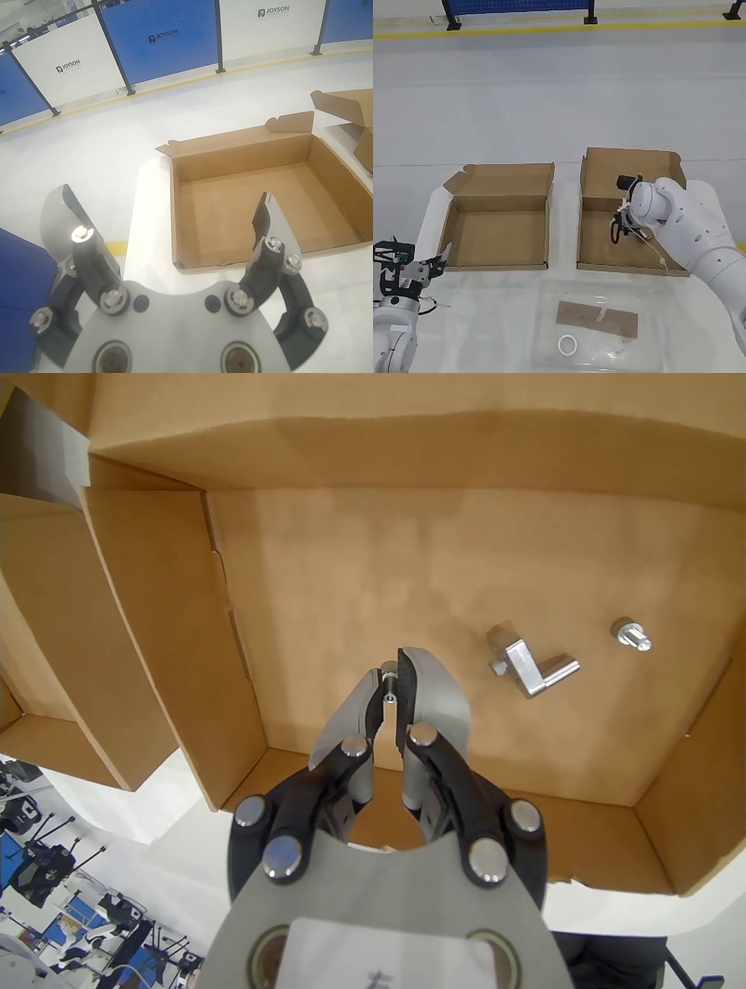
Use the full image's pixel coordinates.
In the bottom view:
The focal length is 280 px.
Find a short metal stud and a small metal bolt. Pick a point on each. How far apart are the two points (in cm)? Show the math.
Short metal stud: at (630, 633), depth ≈ 13.9 cm
Small metal bolt: at (390, 688), depth ≈ 12.2 cm
Difference across the image ≈ 12.6 cm
Depth difference = 13.9 − 12.2 = 1.7 cm
Straight-line distance = √(difference across the image² + depth difference²) = √(12.6² + 1.7²) = 12.7 cm
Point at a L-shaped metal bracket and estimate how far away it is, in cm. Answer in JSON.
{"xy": [524, 666], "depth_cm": 14.5}
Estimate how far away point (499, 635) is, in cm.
15.8
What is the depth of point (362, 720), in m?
0.099
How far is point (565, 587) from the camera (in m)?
0.145
